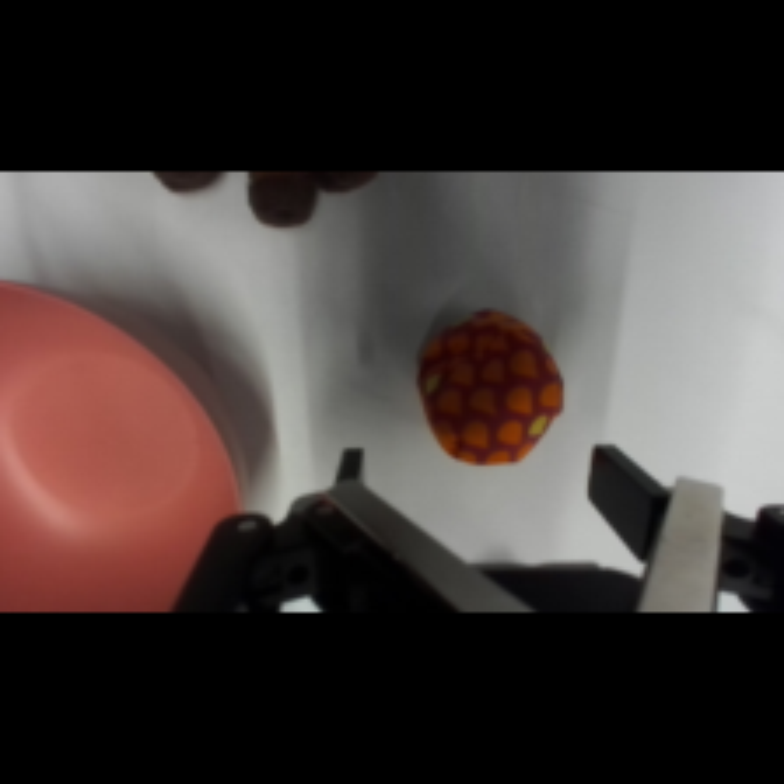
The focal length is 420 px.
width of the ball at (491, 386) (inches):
2
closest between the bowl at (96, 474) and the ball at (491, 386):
ball
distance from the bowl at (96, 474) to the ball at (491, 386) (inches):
8
